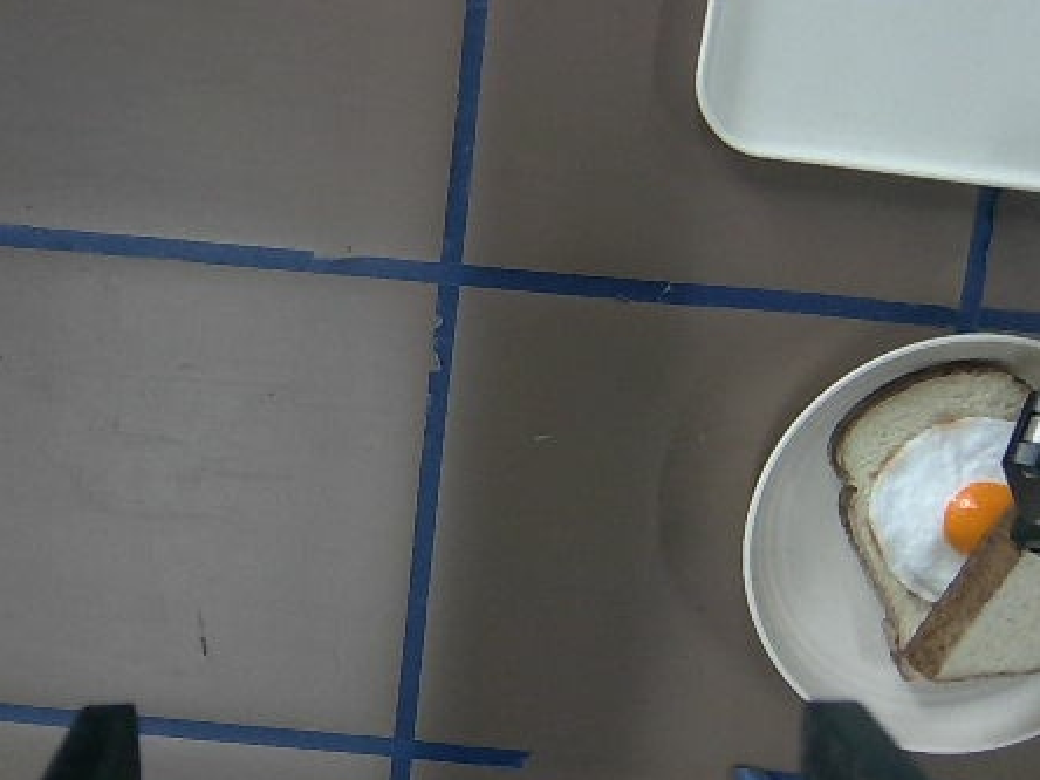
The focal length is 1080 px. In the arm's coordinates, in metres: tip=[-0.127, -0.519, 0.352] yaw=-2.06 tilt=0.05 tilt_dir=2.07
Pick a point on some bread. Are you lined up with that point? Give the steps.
Bread: at (1017, 612)
Spot straight below the gripper: (423, 352)
Gap right in the image ≈ 0.261 m
Gap up in the image ≈ -0.111 m
Image right, in the arm's axes = (cos(yaw), sin(yaw)) = (cos(-2.06), sin(-2.06)) = (-0.470, -0.883)
Image up, in the arm's axes = (-sin(yaw), cos(yaw)) = (0.883, -0.470)
Move = gap right * image right + gap up * image up = 0.261 * (-0.470, -0.883) + (-0.111) * (0.883, -0.470) = (-0.221, -0.178) m
Target = tip + move = (-0.127, -0.519) + (-0.221, -0.178) = (-0.348, -0.697) m
Length of the move = sqrt((-0.221)^2 + (-0.178)^2) = 0.284 m
Lined up (within 0.02 m)? 0.284 >= 0.02, so no
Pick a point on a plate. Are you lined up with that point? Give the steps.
Plate: at (816, 607)
Spot straight below the gripper: (423, 352)
Gap right in the image ≈ 0.187 m
Gap up in the image ≈ -0.124 m
Image right, in the arm's axes = (cos(yaw), sin(yaw)) = (cos(-2.06), sin(-2.06)) = (-0.470, -0.883)
Image up, in the arm's axes = (-sin(yaw), cos(yaw)) = (0.883, -0.470)
Move = gap right * image right + gap up * image up = 0.187 * (-0.470, -0.883) + (-0.124) * (0.883, -0.470) = (-0.197, -0.107) m
Target = tip + move = (-0.127, -0.519) + (-0.197, -0.107) = (-0.324, -0.626) m
Length of the move = sqrt((-0.197)^2 + (-0.107)^2) = 0.224 m
Lined up (within 0.02 m)? 0.224 >= 0.02, so no
